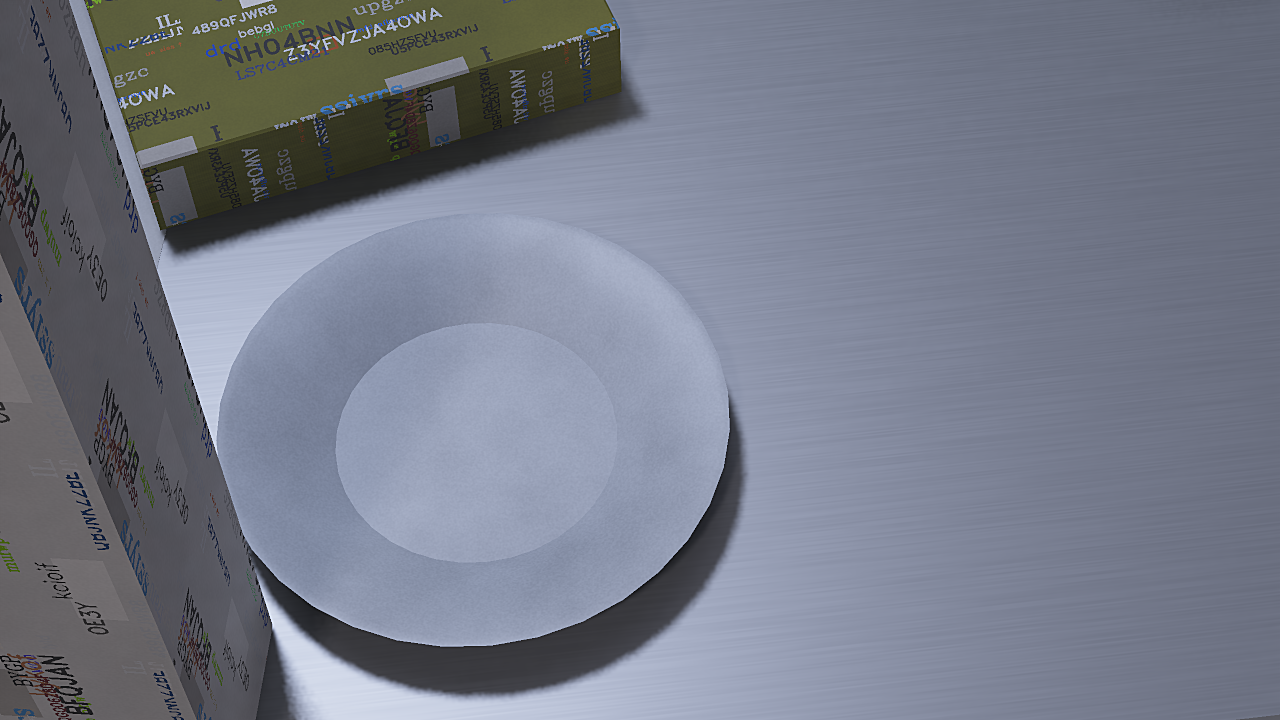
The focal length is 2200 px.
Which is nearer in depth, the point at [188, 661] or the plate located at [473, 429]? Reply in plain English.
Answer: The point at [188, 661] is in front.
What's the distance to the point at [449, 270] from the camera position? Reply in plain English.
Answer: Approximately 66.5 centimetres.
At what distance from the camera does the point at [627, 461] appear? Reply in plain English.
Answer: The camera is 63.3 centimetres from the point at [627, 461].
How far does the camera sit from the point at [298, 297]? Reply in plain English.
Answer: Roughly 65.5 centimetres.
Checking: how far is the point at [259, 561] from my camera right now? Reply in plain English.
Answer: That's 62.3 centimetres.
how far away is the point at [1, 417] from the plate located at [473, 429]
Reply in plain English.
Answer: I'd say 23.5 centimetres.
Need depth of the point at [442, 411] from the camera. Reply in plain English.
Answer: 64.6 centimetres.
